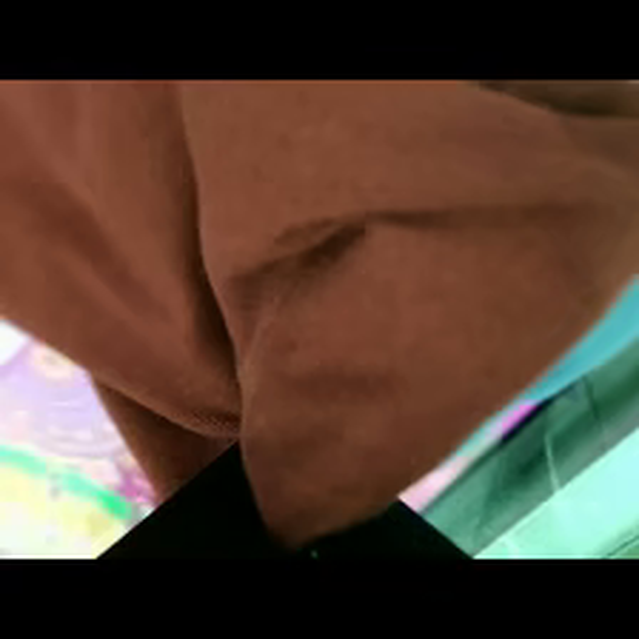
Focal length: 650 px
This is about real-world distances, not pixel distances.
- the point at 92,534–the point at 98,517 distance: 19 mm.
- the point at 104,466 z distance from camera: 436 mm.
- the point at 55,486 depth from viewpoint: 458 mm.
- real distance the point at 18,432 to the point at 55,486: 47 mm.
